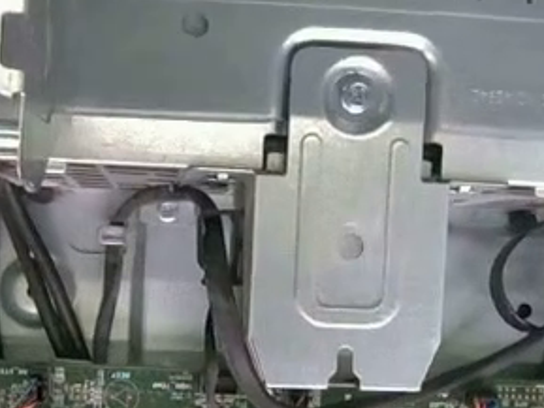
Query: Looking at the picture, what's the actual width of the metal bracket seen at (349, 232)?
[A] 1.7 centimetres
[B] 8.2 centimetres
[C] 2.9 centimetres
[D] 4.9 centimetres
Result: [D]
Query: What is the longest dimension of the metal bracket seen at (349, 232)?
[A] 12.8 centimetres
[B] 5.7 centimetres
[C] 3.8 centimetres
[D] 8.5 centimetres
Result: [D]
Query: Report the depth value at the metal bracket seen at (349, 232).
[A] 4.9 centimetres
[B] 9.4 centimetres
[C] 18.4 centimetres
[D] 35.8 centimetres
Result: [C]
